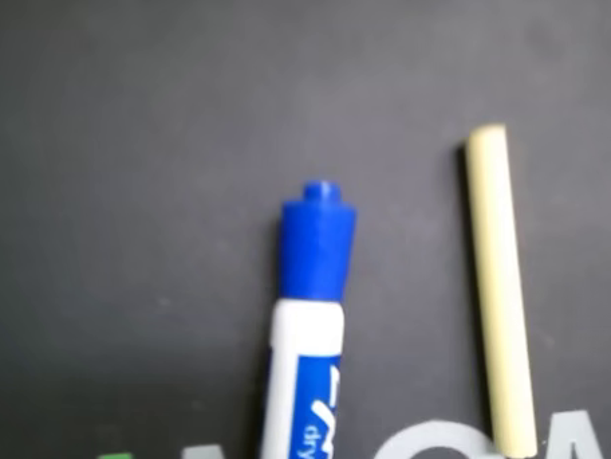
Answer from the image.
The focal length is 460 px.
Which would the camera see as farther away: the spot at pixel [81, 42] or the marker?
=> The spot at pixel [81, 42] is farther.
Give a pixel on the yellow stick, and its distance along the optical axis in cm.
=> [500, 293], 11.0 centimetres
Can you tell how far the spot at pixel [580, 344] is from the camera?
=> Its depth is about 11.7 centimetres.
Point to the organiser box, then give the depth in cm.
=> I don't see the organiser box anywhere in the frame.
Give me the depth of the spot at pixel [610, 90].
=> Depth: 12.2 centimetres.
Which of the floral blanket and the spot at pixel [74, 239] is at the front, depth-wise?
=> I'd need a view that shows the floral blanket, and this one doesn't.
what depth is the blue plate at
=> I can't spot any blue plate.
